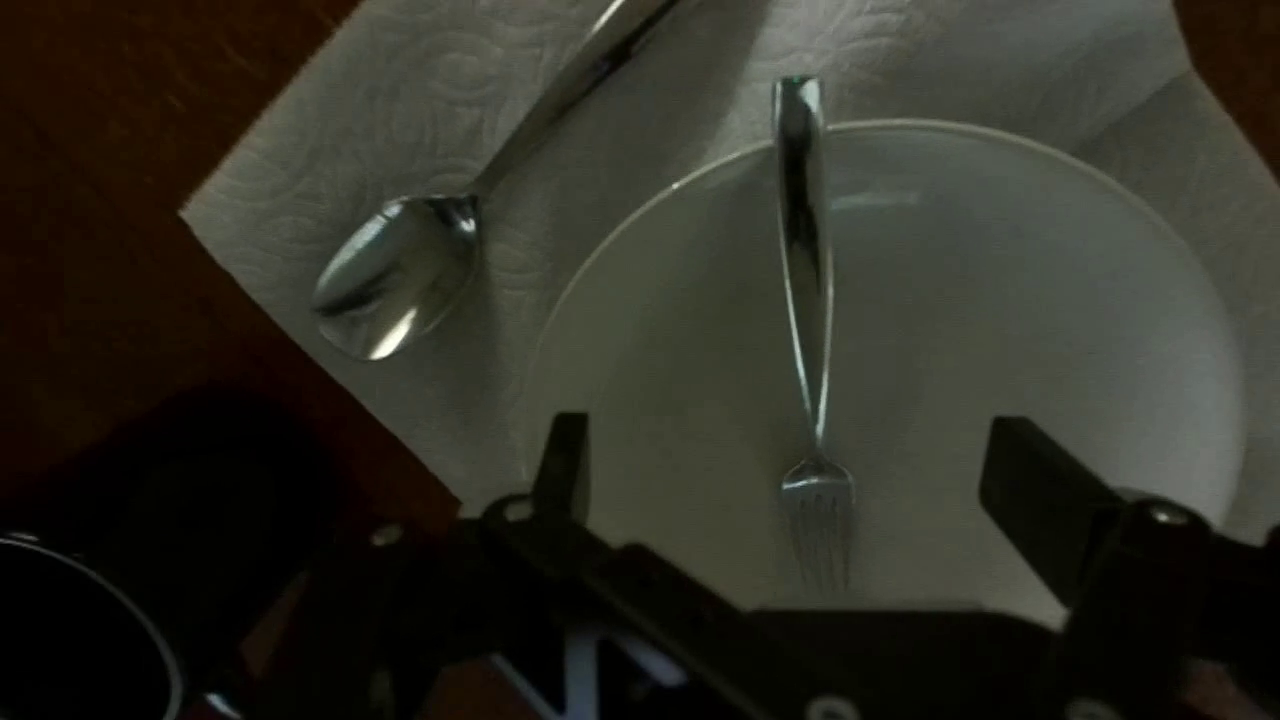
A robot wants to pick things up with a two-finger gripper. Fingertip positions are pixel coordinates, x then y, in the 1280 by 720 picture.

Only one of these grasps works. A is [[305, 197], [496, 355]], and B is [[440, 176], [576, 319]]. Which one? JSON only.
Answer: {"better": "A", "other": "slips"}

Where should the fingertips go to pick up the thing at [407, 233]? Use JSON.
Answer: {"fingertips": [[339, 186], [448, 367]]}

